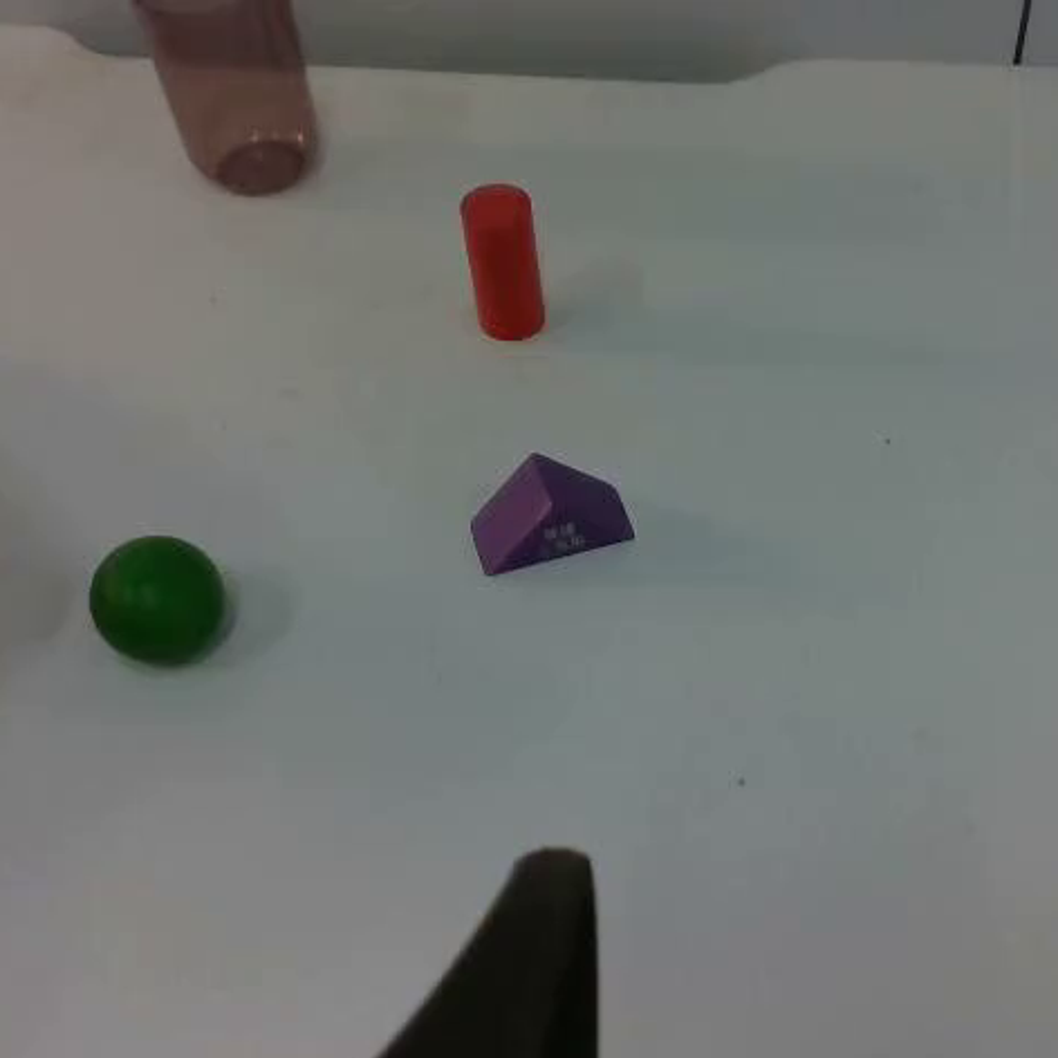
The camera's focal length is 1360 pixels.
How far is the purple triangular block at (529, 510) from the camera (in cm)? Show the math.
Actual size ≈ 5.6 cm
Edge pixels: (472, 525), (615, 489)
Size in pixels = √((615 - 472)² + (525 - 489)²) = 147 px
Distance from the camera = focal length × actual size / size in pixels = 1360 × 5.6 / 147 = 51.8 cm
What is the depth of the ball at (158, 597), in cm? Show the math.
Actual size ≈ 4.4 cm
Edge pixels: (158, 536), (158, 664)
Size in pixels = 664 - 536 = 128 px
Distance from the camera = focal length × actual size / size in pixels = 1360 × 4.4 / 128 = 46.8 cm
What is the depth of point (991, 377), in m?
0.571
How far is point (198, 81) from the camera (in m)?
0.621
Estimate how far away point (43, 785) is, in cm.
45.6
